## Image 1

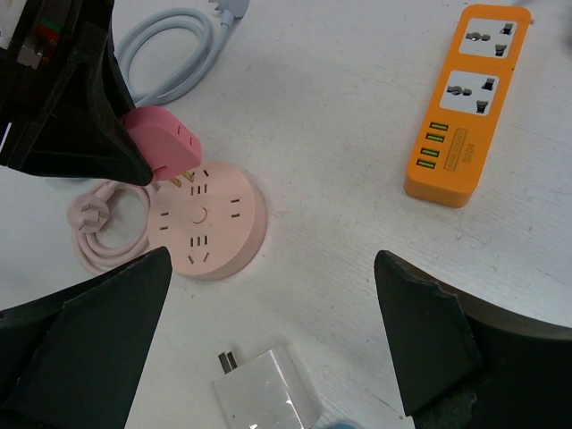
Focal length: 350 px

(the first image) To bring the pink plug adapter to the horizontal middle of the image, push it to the right.
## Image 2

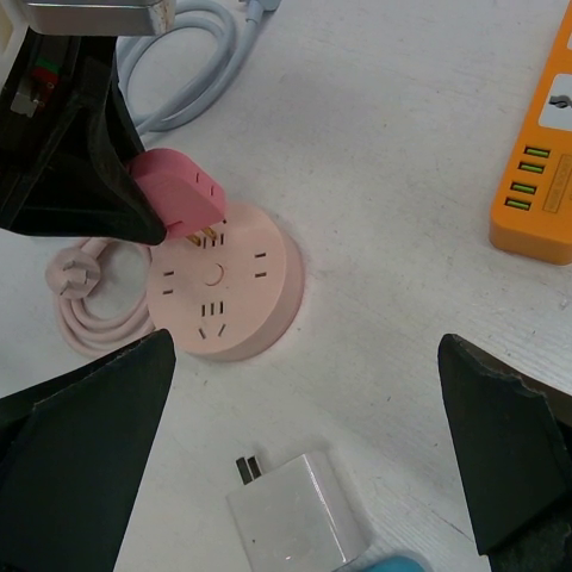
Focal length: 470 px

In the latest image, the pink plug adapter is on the left.
